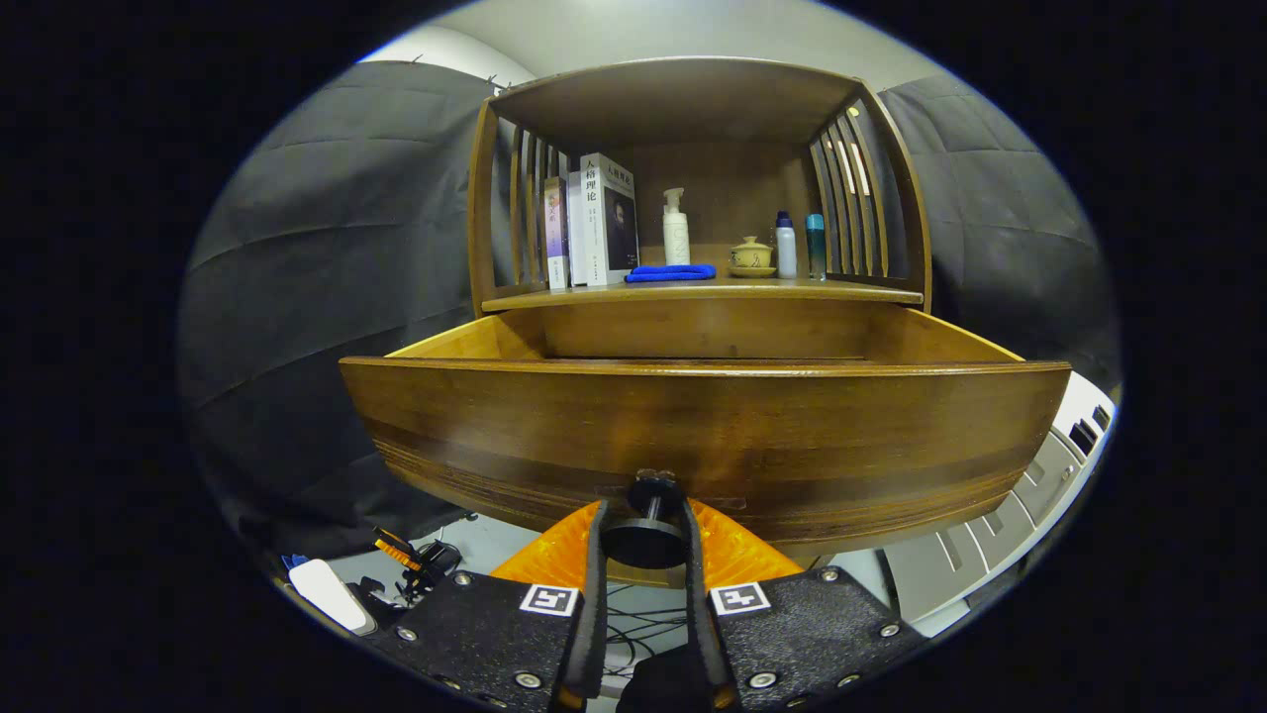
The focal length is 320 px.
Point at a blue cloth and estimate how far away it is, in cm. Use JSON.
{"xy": [648, 273], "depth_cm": 51.4}
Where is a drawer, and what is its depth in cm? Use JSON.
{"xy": [842, 419], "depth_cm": 10.5}
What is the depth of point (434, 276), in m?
0.802
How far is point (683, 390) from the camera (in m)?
0.112
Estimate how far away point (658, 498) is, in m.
0.122
